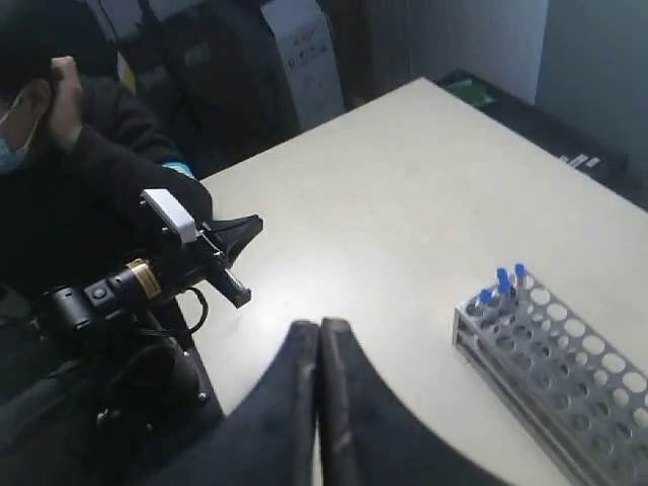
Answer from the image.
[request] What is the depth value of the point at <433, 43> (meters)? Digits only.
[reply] 1.798
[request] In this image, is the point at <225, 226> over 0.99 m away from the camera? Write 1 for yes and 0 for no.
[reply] 0
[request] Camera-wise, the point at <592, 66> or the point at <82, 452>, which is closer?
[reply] point at <82, 452>
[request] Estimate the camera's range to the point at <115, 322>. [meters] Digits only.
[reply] 0.521
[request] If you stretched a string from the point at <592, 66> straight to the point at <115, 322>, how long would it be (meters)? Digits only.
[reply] 1.160
